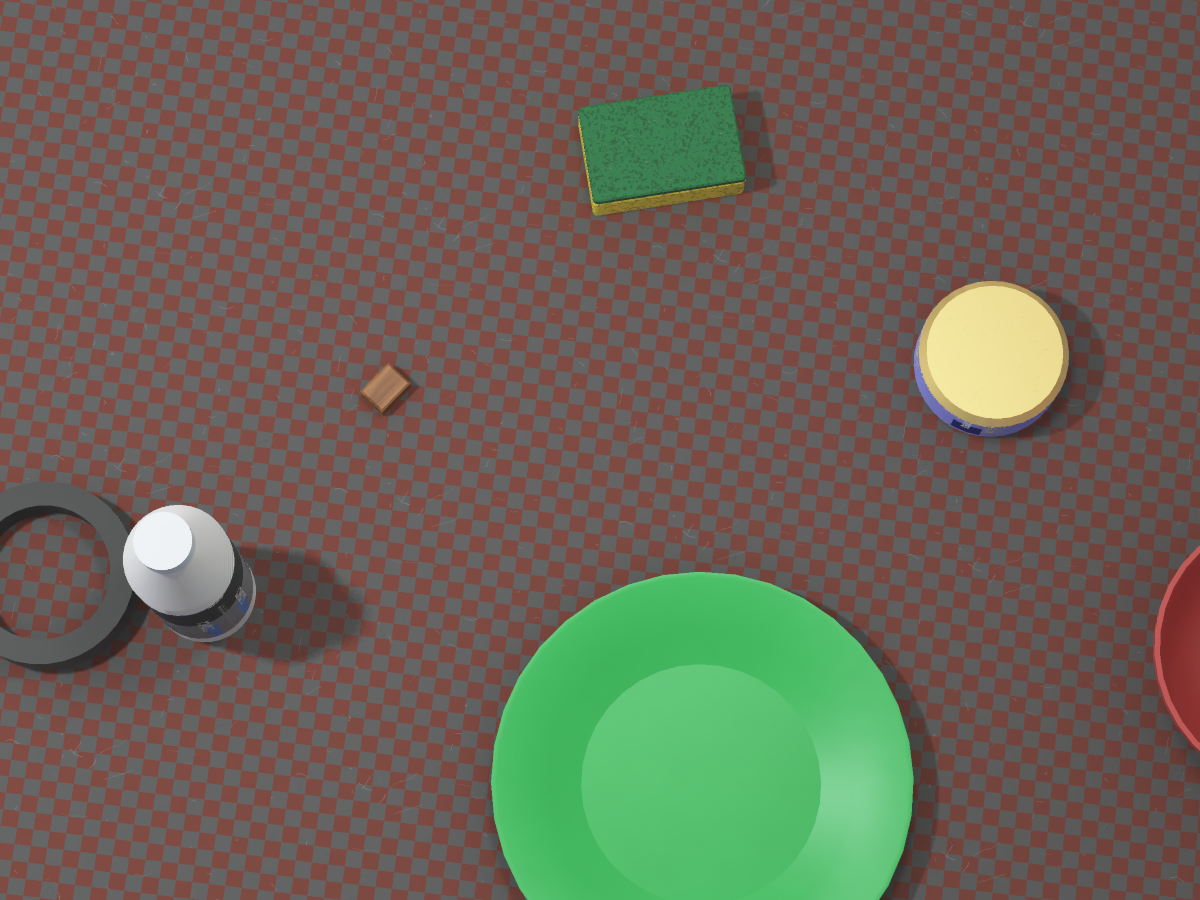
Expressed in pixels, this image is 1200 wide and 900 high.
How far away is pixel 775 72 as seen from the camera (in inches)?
67.95

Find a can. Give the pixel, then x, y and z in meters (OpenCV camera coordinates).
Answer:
(991, 358), at (0.221, -0.052, 1.656)

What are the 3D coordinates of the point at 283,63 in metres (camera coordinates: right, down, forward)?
(-0.186, -0.227, 1.726)

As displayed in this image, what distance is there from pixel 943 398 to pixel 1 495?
532mm

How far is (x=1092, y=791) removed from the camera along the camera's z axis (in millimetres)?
1642

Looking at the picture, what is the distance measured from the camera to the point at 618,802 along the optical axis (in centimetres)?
163.6

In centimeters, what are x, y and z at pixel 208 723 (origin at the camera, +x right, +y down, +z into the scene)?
(-22.0, 15.3, 164.8)

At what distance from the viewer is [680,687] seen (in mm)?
1649

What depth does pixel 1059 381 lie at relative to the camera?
165.5cm

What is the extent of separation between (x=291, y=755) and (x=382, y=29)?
430 millimetres

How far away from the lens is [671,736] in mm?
1643

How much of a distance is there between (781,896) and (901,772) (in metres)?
0.095

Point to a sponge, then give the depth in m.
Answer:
[661,150], 1.684 m

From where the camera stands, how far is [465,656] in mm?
1656

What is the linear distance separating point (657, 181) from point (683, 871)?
391 mm

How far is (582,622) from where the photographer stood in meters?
1.639
